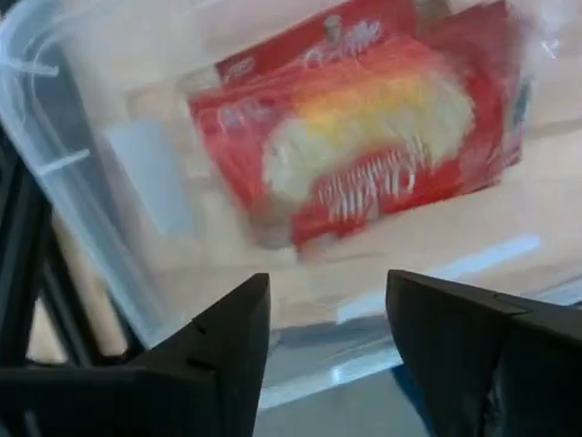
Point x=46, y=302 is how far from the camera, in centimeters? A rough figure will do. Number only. 32
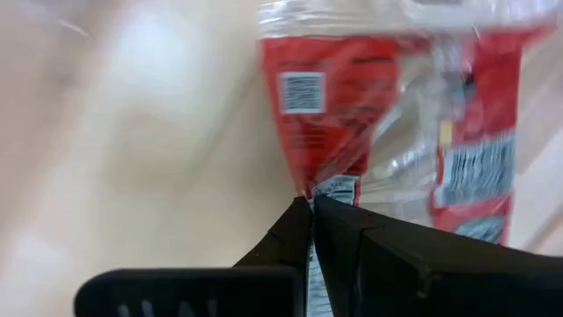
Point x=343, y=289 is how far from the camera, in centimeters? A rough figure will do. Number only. 7
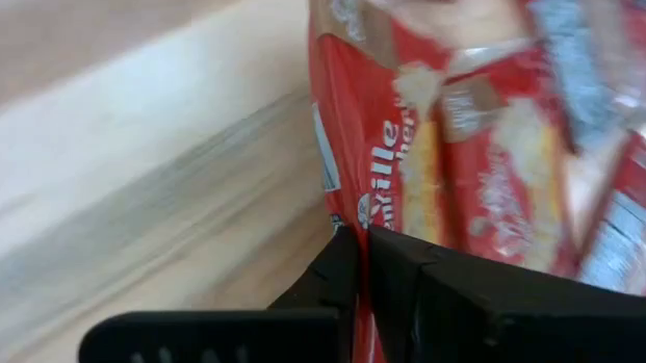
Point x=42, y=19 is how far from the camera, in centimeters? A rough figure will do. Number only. 14
